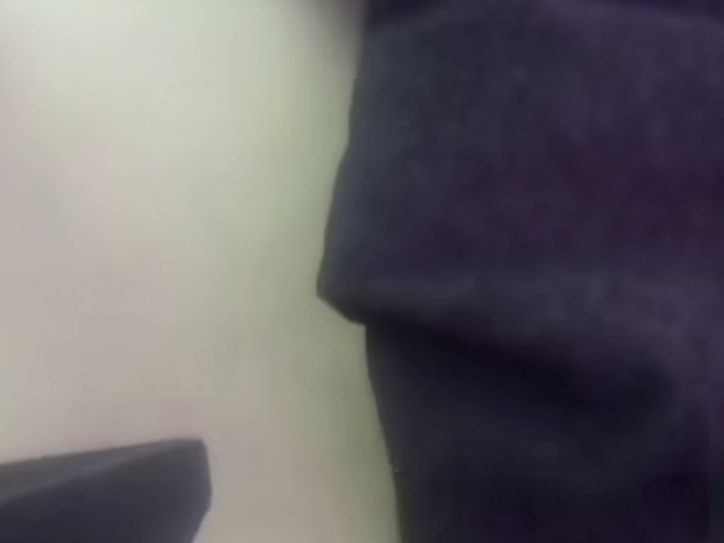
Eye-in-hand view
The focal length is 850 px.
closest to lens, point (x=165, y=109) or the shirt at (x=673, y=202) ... The shirt at (x=673, y=202).
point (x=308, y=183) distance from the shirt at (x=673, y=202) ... 6.1 cm.
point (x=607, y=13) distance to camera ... 12.0 cm.
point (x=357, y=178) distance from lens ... 13.0 cm.
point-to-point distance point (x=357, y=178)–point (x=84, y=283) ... 5.8 cm.
